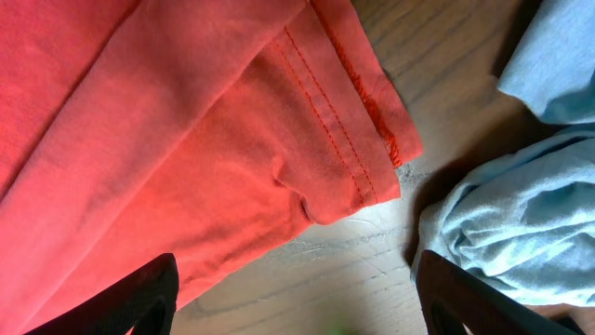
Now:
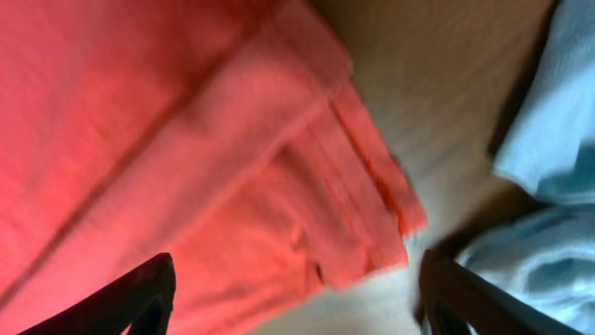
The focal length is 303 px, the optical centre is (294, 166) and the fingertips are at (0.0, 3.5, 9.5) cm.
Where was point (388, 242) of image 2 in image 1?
[378, 171]
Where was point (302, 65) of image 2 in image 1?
out of view
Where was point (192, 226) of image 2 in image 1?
[162, 159]
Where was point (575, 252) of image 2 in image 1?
[580, 176]
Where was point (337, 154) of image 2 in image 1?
[321, 67]
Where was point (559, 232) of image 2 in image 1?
[566, 157]
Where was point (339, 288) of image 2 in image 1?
[326, 223]
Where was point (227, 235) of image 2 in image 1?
[200, 168]
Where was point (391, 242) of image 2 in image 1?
[383, 171]
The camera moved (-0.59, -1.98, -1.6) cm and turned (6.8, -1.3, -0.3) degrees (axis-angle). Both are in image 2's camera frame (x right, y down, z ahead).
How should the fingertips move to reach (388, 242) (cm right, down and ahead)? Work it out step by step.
In image 1: (378, 171)
Lens distortion: small
Corrected for the turn = (378, 171) rotated by (-6.8, 1.3, 0.3) degrees = (386, 208)
Parallax in y = 208 - 242 = -34 px
Pixels from centre = 208 - 166 = 42 px
Depth = (focal length * move down - pixels from centre * move ahead) / parallax = (303 * (-1.98) - 42 * (-1.6)) / (-34) = (-599.94 - (-67.2)) / (-34) = -532.74 / (-34) = 15.7 cm
Right of the camera = (x - centre x) * depth / focal length = (388 - 294) * 15.7 / 303 = 4.9 cm
Down from the camera = (y - centre y) * depth / focal length = (242 - 166) * 15.7 / 303 = 3.9 cm
From the fingertips = (right, down, depth) - fingertips = (4.9, 3.9, 15.7) - (0.0, 3.5, 9.5) = (4.9, 0.4, 6.2) cm
If I closed now, would that point be between the fingertips? no
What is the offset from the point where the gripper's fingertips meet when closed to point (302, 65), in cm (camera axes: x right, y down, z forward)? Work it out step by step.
In image 1: out of view, so can't triangulate
Depth ~ 12.8 cm
Right of the camera = (x - centre x) * depth / focal length = (302 - 294) * 12.8 / 303 = 0.3 cm
Down from the camera = (y - centre y) * depth / focal length = (65 - 166) * 12.8 / 303 = -4.3 cm
From the fingertips = (right, down, depth) - fingertips = (0.3, -4.3, 12.8) - (0.0, 3.5, 9.5) = (0.3, -7.8, 3.3) cm
If I closed now, would that point be between the fingertips? no
